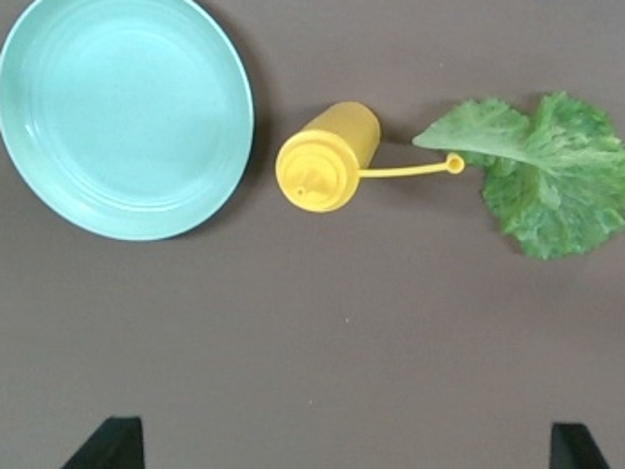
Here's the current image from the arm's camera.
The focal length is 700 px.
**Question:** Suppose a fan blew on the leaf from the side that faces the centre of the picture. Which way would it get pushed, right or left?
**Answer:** right

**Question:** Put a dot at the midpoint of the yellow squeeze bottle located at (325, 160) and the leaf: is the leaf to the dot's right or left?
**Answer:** right

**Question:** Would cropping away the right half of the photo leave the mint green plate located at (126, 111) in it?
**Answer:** yes

